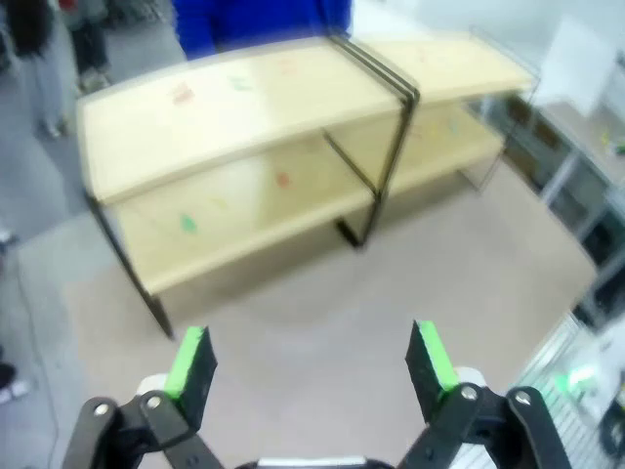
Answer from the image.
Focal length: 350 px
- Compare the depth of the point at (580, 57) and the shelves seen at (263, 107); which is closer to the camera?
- the shelves seen at (263, 107)
